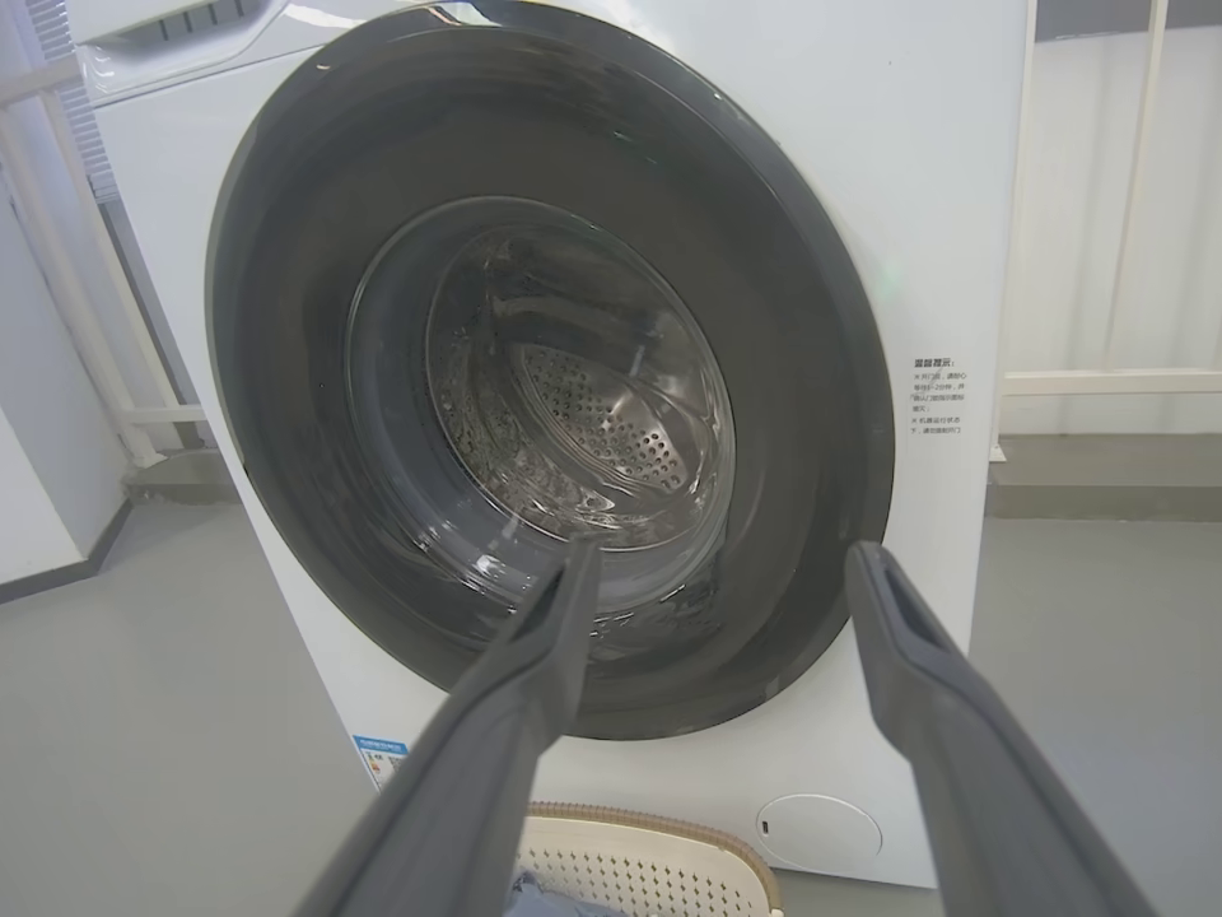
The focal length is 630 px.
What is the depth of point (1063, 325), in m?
1.215
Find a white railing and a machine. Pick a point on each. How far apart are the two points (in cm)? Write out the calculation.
White railing: pixel (91, 329), depth ≈ 155.2 cm
Machine: pixel (731, 335), depth ≈ 34.6 cm
Offset in the image plane ≈ 161.5 cm
Depth offset = 155.2 − 34.6 = 120.6 cm
Distance = √(offset in the image plane² + depth offset²) = √(161.5² + 120.6²) = 201.6 cm
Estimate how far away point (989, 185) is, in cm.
31.3
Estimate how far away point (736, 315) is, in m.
0.337
